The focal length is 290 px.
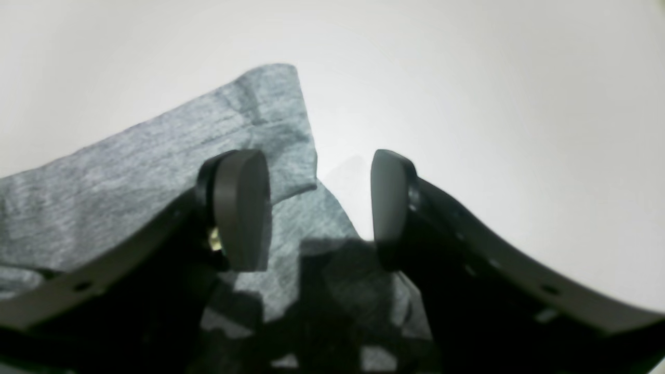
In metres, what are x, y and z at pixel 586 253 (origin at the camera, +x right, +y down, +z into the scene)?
(0.112, 0.029, 0.125)

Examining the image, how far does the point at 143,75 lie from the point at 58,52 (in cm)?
4.2

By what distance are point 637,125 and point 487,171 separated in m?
0.073

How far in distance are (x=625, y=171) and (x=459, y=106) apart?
80 mm

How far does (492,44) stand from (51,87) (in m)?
0.204

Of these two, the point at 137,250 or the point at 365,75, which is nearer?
the point at 137,250

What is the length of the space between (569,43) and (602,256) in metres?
0.098

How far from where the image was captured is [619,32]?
131 mm

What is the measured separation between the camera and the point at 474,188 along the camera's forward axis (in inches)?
4.99

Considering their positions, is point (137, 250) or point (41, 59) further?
point (41, 59)

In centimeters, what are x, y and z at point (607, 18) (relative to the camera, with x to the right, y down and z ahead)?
(12.9, -8.0, 13.1)

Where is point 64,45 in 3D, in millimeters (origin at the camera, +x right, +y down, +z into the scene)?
(-125, -66, 130)

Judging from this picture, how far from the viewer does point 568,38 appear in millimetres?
131

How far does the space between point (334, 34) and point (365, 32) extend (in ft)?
0.046

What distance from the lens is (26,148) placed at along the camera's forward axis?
0.414ft

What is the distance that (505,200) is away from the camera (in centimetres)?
12.6

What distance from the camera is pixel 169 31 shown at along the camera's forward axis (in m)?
0.130

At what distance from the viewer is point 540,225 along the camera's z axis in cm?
12.6

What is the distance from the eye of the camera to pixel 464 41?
131mm

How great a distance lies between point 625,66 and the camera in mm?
130

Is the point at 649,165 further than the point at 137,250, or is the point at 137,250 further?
the point at 649,165
